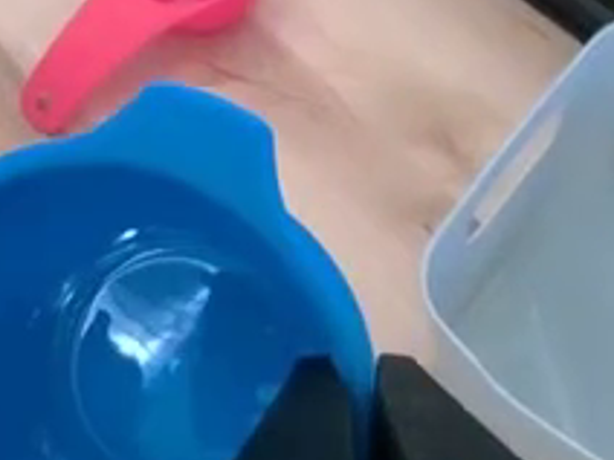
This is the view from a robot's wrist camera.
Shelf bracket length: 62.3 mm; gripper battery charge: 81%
- For my depth test, please say which of the surface at (x=606, y=114) and the surface at (x=551, y=444) is the farther object.
= surface at (x=606, y=114)
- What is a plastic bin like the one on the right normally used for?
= Storing or carrying things.
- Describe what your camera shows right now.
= A blue plastic bowl fills the left side, with dark gripper fingers at its rim near the bottom. A pale translucent bin sits on the right, and part of a pinkish-red object with a handle is at the top left. They rest on a light wood-look surface.
- distance from camera to the surface at (x=543, y=412) in centimeters?
= 34.0
- What depth does the camera see the surface at (x=137, y=209) at in centimeters?
= 12.1
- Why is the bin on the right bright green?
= It isn't green; it's a pale, translucent white.
- Given the surface at (x=320, y=53) and the point @ (x=91, y=368), return the one farther from the camera.
= surface at (x=320, y=53)
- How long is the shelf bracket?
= 62.3 mm
